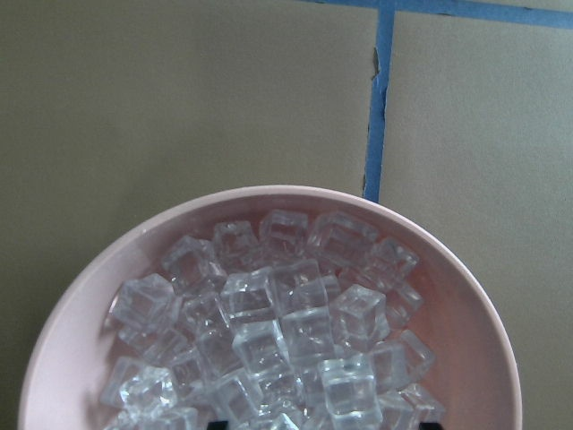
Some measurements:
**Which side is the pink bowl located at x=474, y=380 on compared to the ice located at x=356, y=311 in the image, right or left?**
right

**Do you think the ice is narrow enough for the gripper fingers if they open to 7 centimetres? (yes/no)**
yes

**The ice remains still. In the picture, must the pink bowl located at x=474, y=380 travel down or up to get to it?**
up

